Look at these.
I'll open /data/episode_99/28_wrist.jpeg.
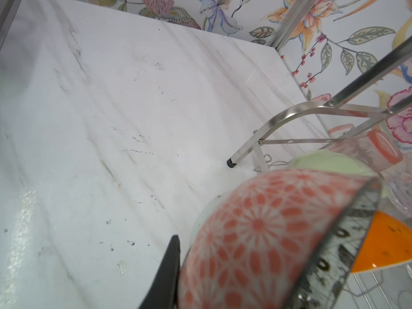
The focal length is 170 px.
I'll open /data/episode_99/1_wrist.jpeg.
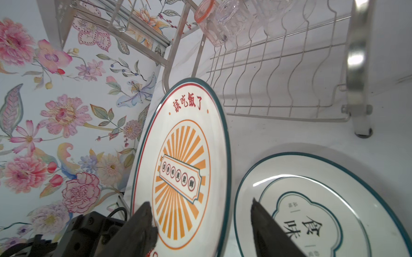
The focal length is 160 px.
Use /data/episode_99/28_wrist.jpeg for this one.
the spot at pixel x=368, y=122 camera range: 0.334 m
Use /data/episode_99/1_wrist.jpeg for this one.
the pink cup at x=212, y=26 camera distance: 0.339 m
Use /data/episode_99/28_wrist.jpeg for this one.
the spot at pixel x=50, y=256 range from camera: 0.177 m
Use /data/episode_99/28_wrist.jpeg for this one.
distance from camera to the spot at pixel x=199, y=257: 0.065 m
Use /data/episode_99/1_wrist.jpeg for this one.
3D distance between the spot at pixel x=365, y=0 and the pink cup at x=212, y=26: 0.277 m
